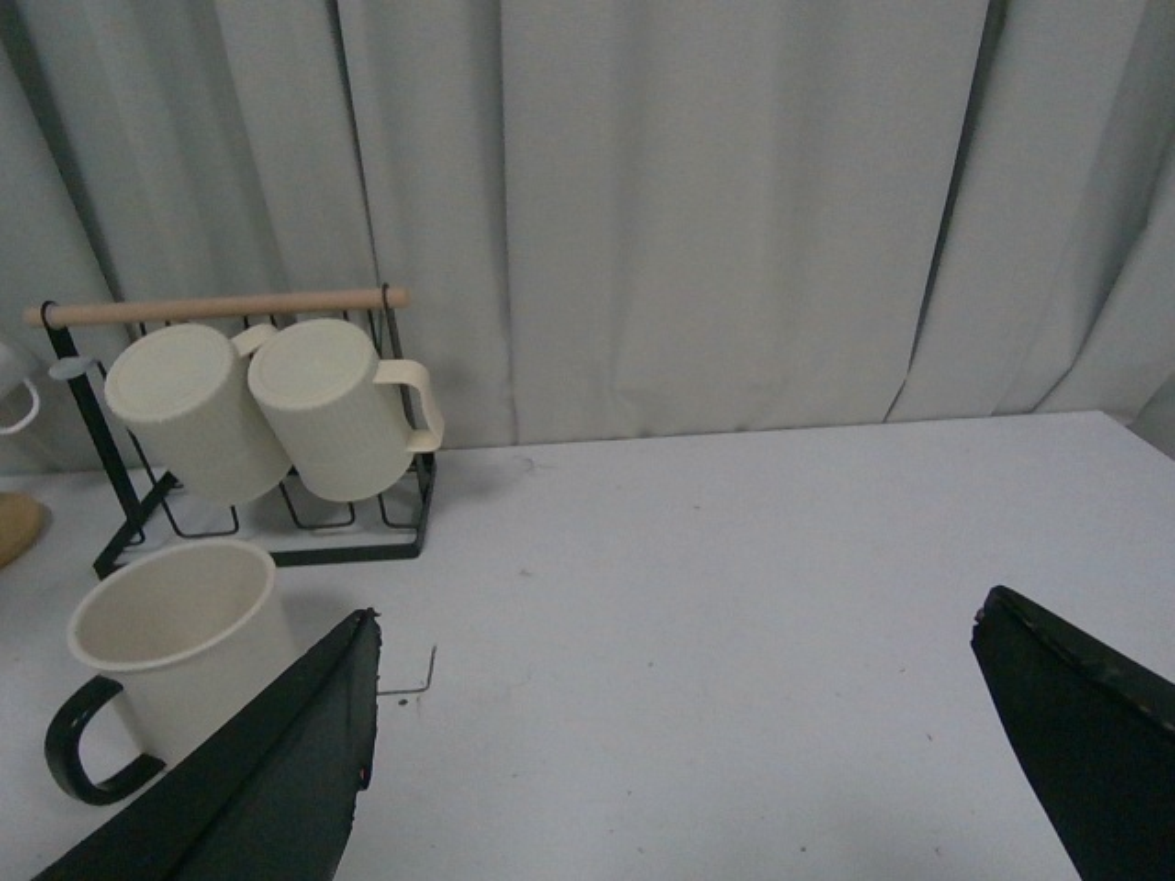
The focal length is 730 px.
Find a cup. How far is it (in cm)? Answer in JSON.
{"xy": [324, 390], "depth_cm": 42.5}
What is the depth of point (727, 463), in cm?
62.8
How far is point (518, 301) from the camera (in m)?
0.56
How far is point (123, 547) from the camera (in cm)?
52.9
